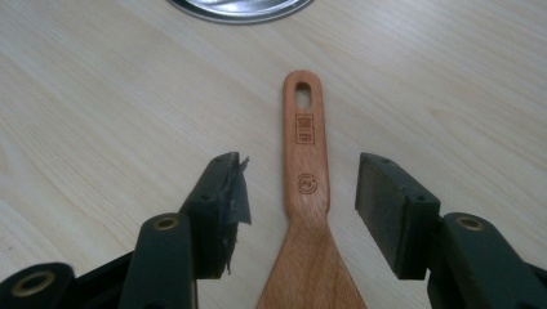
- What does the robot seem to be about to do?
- Pick up the wooden utensil
- The spot at pixel 382,220 is how far from the handle at 305,160?
- 3.1 inches
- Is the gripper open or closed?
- The gripper is open, with a wide gap between its fingers.
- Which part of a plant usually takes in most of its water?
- The roots
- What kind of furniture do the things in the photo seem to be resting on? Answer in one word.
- Table
- The spot at pixel 382,220 is how far from the camera?
- 3.3 inches
- What is the distance between the camera and the handle at 305,160?
- 6.3 inches
